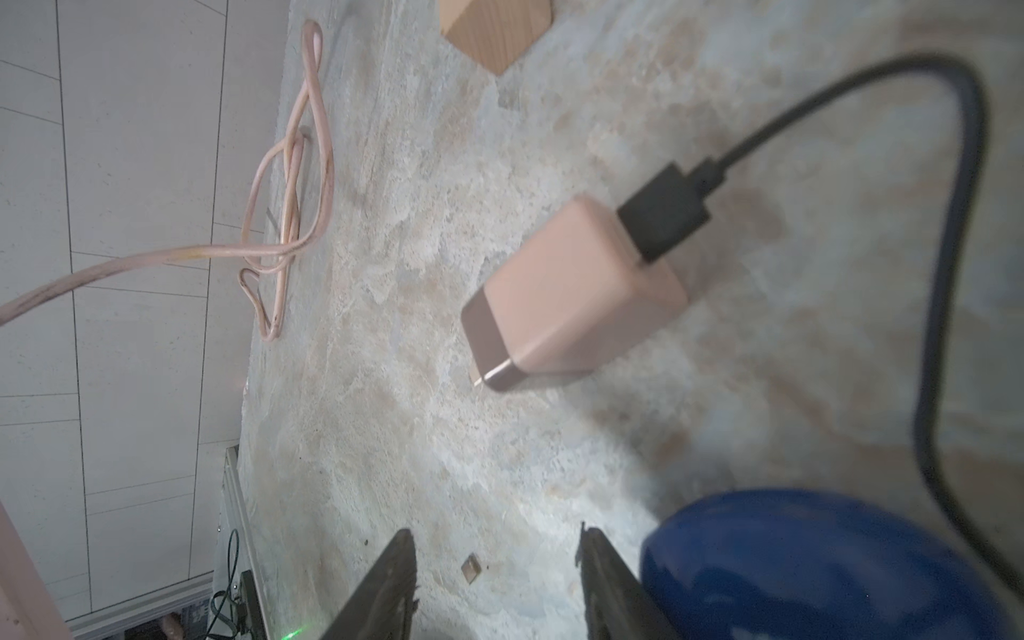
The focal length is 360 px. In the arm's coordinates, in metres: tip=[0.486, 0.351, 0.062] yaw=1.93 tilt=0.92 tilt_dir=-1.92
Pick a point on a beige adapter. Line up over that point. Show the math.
Beige adapter: pixel (571, 288)
Going straight down, the gripper lands at: (575, 507)
Offset right in the picture ≈ 0.028 m
Offset up in the picture ≈ 0.059 m
Picture right, in the arm's axes = (cos(yaw), sin(yaw)) = (cos(1.93), sin(1.93)) = (-0.352, 0.936)
Picture up, in the arm's axes = (-sin(yaw), cos(yaw)) = (-0.936, -0.352)
Move = offset right × picture right + offset up × picture up = 0.028 × (-0.352, 0.936) + 0.059 × (-0.936, -0.352) = (-0.065, 0.005) m
New position = tip + move = (0.486, 0.351) + (-0.065, 0.005) = (0.421, 0.356) m
Length of the move = √((-0.065)² + 0.005²) = 0.065 m
Lined up already (within 0.02 m)? 0.065 ≥ 0.02, so no
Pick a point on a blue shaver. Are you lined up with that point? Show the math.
Blue shaver: pixel (802, 566)
Going straight down, the gripper lands at: (575, 507)
Offset right in the picture ≈ 0.062 m
Offset up in the picture ≈ 0.013 m, after correcting for the viewing angle (in raw pixels, the point is below the landing spot)
Picture right, in the arm's axes = (cos(yaw), sin(yaw)) = (cos(1.93), sin(1.93)) = (-0.352, 0.936)
Picture up, in the arm's axes = (-sin(yaw), cos(yaw)) = (-0.936, -0.352)
Move = offset right × picture right + offset up × picture up = 0.062 × (-0.352, 0.936) + 0.013 × (-0.936, -0.352) = (-0.034, 0.053) m
New position = tip + move = (0.486, 0.351) + (-0.034, 0.053) = (0.452, 0.404) m
Length of the move = √((-0.034)² + 0.053²) = 0.063 m
Lined up (within 0.02 m)? 0.063 ≥ 0.02, so no
